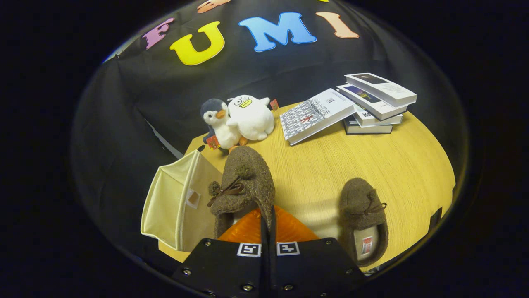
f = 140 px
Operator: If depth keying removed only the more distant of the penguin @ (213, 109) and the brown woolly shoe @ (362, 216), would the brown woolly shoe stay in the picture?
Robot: yes
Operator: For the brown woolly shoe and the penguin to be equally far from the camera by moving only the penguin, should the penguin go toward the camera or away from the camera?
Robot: toward the camera
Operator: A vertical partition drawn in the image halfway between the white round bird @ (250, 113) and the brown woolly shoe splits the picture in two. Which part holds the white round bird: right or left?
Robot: left
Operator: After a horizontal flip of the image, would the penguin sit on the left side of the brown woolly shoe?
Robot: no
